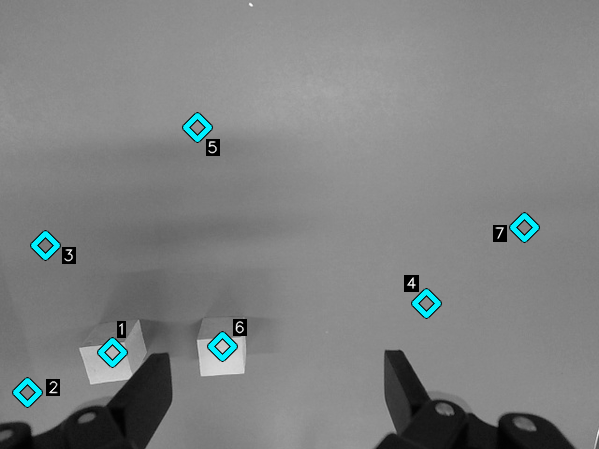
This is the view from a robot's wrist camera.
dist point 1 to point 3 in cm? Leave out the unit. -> 17.3
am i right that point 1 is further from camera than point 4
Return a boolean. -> false
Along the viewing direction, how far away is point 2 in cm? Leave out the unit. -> 55.2
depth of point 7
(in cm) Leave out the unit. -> 55.3
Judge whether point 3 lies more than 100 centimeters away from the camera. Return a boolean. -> false
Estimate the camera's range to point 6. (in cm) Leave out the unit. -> 49.5
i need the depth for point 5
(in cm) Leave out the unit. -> 46.8
